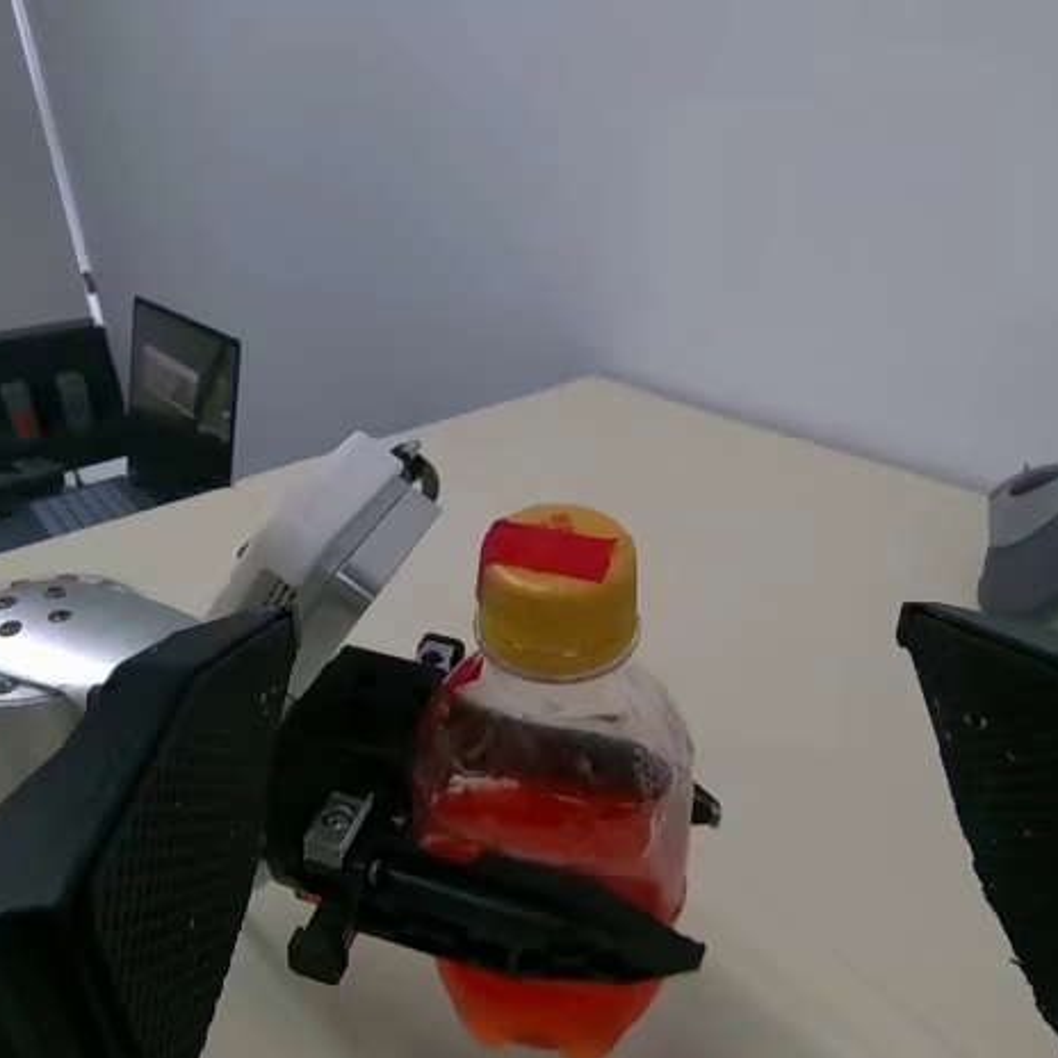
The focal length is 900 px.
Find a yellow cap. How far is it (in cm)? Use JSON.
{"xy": [559, 564], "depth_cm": 16.3}
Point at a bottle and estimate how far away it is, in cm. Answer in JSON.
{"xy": [555, 758], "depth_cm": 17.9}
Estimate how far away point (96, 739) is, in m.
0.07
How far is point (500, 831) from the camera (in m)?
0.18
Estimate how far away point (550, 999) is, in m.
0.20
